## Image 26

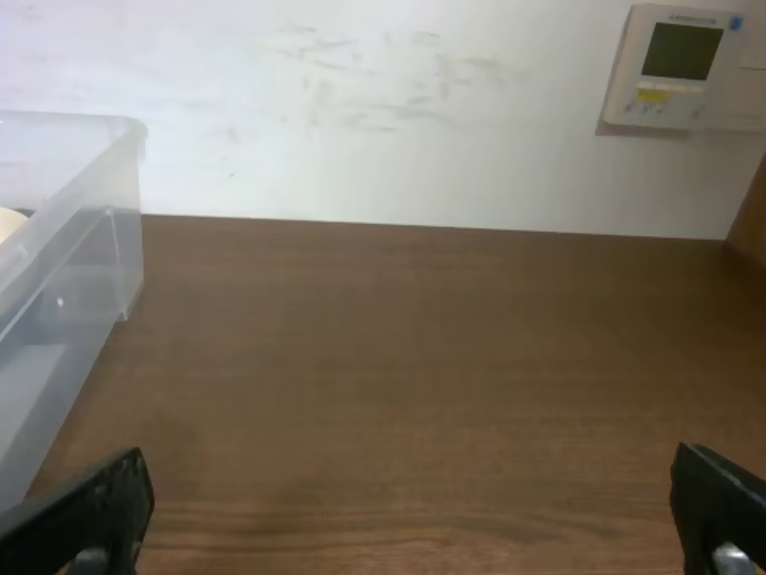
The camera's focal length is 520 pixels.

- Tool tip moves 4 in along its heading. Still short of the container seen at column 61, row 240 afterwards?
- Yes
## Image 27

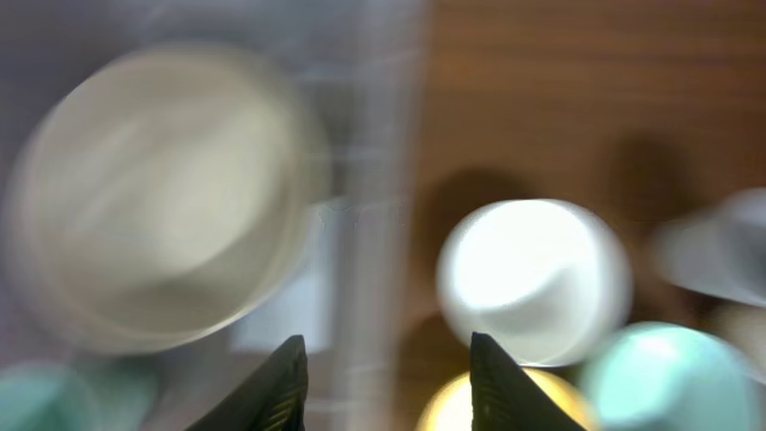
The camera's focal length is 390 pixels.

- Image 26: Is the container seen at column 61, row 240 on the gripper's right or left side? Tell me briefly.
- Pretty sure it's left.
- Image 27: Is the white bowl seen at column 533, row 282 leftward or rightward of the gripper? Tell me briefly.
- Going by the photo, right.
